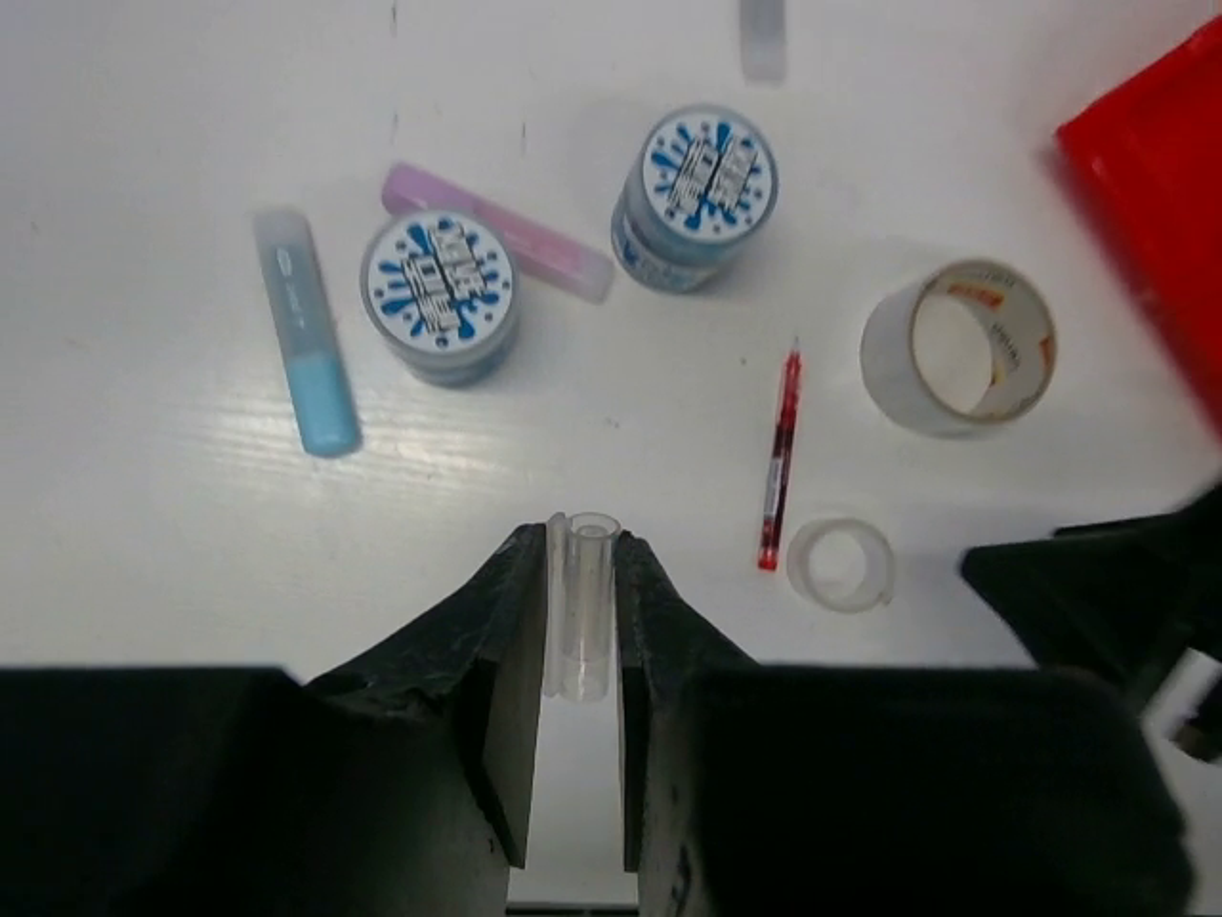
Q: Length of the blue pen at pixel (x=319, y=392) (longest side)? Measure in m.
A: 0.121
